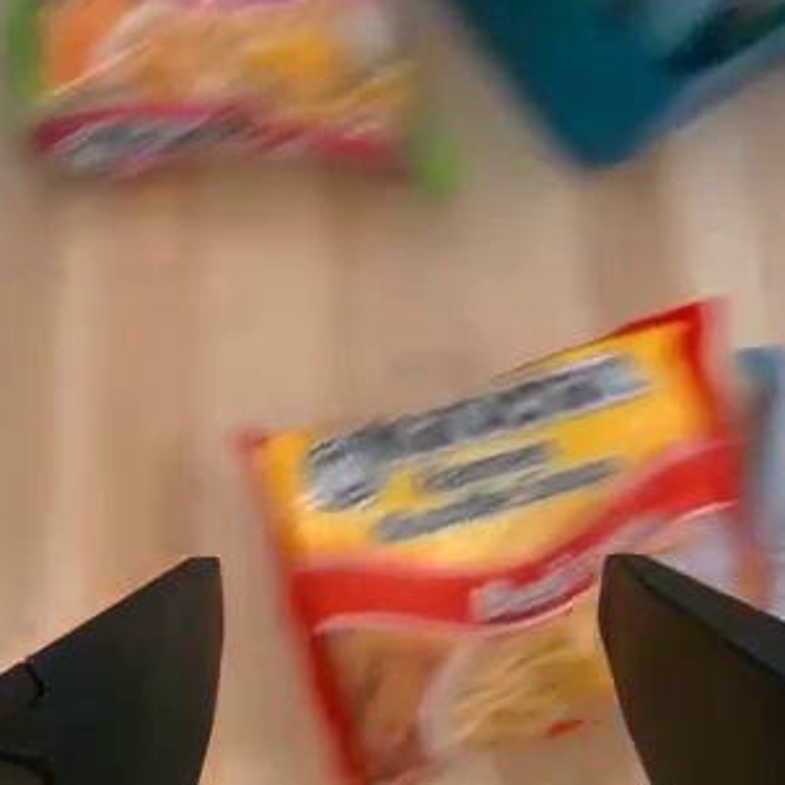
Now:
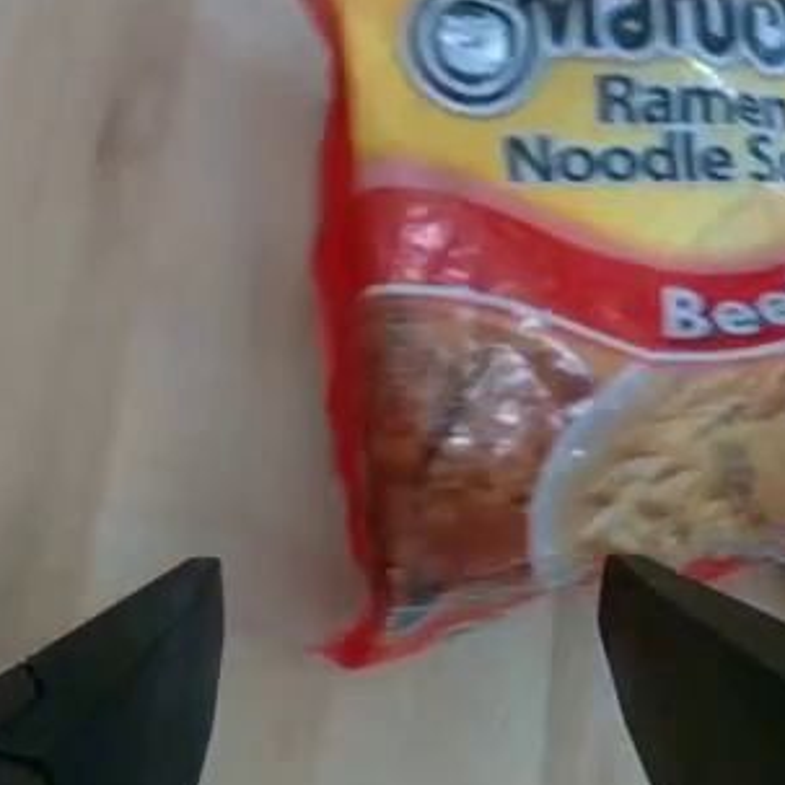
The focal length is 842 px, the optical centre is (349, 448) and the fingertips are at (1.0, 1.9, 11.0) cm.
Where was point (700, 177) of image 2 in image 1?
[491, 512]
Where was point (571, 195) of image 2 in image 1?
[415, 544]
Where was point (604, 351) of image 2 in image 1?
[449, 636]
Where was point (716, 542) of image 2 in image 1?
[557, 714]
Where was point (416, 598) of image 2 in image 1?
[385, 778]
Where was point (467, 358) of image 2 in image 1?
[372, 660]
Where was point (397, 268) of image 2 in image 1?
[327, 614]
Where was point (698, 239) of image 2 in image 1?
[496, 550]
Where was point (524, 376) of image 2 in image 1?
[403, 663]
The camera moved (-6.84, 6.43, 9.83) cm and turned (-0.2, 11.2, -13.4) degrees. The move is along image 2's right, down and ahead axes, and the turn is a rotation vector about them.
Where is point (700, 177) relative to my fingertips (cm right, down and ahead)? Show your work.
Match in image 1: (491, 512)
Lens distortion: small
With the camera's turn undone = (491, 512) rotated by (0.2, -11.2, 13.4) degrees = (308, 520)
Parallax in x = 308 - 700 = -392 px
Pixels from centre = 308 - 349 = -41 px
Depth = (focal length × move right - pixels from centre × move ahead) / parallax = (842 × (-6.84) - (-41) × 9.83) / (-392) = (-5759.28 - (-403.03)) / (-392) = -5356.25 / (-392) = 13.7 cm
Right of the camera = (x - centre x) × depth / focal length = (700 - 349) × 13.7 / 842 = 5.7 cm
Down from the camera = (y - centre y) × depth / focal length = (177 - 448) × 13.7 / 842 = -4.4 cm
Offset = (right, down, depth) - fingertips = (5.7, -4.4, 13.7) - (1.0, 1.9, 11.0) = (4.7, -6.3, 2.7) cm
Would the fingertips close on that exact spot? no
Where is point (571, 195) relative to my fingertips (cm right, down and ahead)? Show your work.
Match in image 1: (415, 544)
Lens distortion: small
With the camera's turn undone = (415, 544) rotated by (0.2, -11.2, 13.4) degrees = (227, 535)
Parallax in x = 227 - 571 = -344 px
Pixels from centre = 227 - 349 = -122 px
Depth = (focal length × move right - pixels from centre × move ahead) / parallax = (842 × (-6.84) - (-122) × 9.83) / (-344) = (-5759.28 - (-1199.26)) / (-344) = -4560.02 / (-344) = 13.3 cm
Right of the camera = (x - centre x) × depth / focal length = (571 - 349) × 13.3 / 842 = 3.5 cm
Down from the camera = (y - centre y) × depth / focal length = (195 - 448) × 13.3 / 842 = -4.0 cm
Offset = (right, down, depth) - fingertips = (3.5, -4.0, 13.3) - (1.0, 1.9, 11.0) = (2.5, -5.9, 2.3) cm
Would the fingertips close on that exact spot? no
